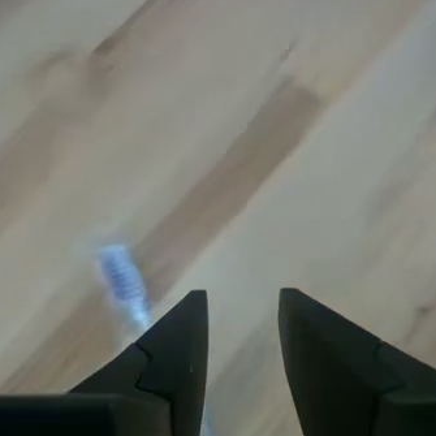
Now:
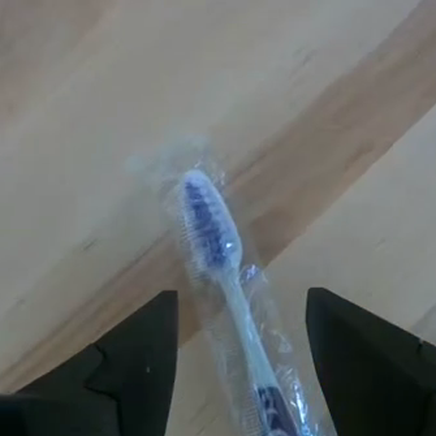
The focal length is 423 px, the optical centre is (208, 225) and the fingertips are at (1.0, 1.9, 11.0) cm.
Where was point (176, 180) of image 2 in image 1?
[106, 251]
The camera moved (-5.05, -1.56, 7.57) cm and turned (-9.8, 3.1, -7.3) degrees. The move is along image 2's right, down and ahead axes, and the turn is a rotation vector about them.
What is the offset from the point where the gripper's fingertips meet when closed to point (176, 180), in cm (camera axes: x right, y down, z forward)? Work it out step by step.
In image 1: (106, 251)
Lens distortion: small
Corrected for the turn = (106, 251) rotated by (9.8, -3.1, 7.3) degrees = (83, 163)
Disparity in x = 83 - 176 = -93 px
Pixels from centre = 83 - 208 = -125 px
Depth = (focal length * move right - pixels from centre * move ahead) / disparity = (423 * (-5.05) - (-125) * 7.57) / (-93) = (-2136.15 - (-946.25)) / (-93) = -1189.9 / (-93) = 12.8 cm
Right of the camera = (x - centre x) * depth / focal length = (176 - 208) * 12.8 / 423 = -1.0 cm
Down from the camera = (y - centre y) * depth / focal length = (180 - 225) * 12.8 / 423 = -1.4 cm
Offset = (right, down, depth) - fingertips = (-1.0, -1.4, 12.8) - (1.0, 1.9, 11.0) = (-2.0, -3.3, 1.8) cm
Between the fingers? no
